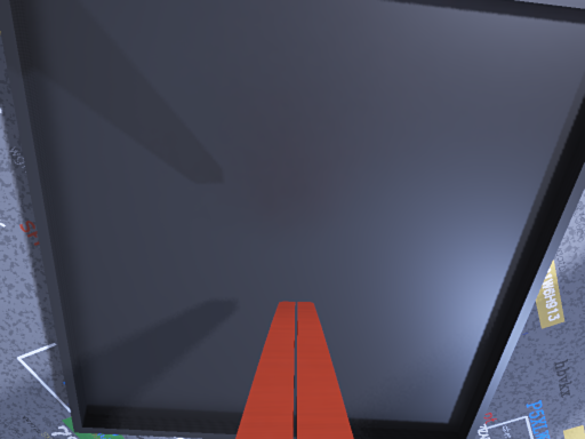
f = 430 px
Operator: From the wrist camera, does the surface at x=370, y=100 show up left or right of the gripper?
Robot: right
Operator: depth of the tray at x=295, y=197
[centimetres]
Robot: 20
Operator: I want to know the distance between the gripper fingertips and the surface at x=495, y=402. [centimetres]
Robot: 17
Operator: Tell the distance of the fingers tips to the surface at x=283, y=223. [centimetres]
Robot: 4
